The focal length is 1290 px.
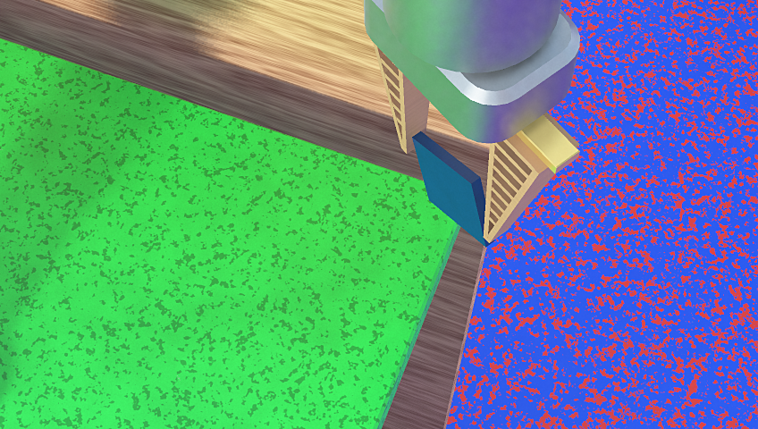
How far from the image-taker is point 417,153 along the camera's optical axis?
671mm

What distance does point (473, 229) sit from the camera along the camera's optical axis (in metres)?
0.669

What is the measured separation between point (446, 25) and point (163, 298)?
0.349 m

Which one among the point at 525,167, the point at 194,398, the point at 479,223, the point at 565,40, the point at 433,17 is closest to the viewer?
the point at 433,17

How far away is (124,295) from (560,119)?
35.75 inches

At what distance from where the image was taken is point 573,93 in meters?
1.600

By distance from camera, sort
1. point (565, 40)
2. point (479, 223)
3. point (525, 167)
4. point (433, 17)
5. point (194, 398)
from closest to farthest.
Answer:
point (433, 17) → point (565, 40) → point (525, 167) → point (479, 223) → point (194, 398)

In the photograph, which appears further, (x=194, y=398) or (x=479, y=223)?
(x=194, y=398)

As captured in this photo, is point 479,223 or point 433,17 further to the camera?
point 479,223

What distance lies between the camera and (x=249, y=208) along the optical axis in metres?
0.802

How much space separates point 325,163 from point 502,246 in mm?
699

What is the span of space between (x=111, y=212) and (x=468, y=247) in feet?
0.959

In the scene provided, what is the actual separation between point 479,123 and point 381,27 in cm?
6.1

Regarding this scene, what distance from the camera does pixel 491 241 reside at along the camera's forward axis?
65.1cm

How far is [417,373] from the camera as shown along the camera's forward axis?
1214 mm

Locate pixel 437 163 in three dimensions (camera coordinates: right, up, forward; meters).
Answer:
(0.030, 0.026, 0.656)

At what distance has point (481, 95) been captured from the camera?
0.507m

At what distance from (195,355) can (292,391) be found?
6.2 cm

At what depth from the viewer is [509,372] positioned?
4.647 ft

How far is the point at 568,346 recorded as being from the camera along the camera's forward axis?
1.434 metres

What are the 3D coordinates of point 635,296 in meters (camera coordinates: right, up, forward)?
(0.293, -0.093, 1.466)

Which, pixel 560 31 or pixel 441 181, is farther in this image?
pixel 441 181

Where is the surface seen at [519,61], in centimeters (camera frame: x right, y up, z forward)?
(5.6, 6.0, 50.7)
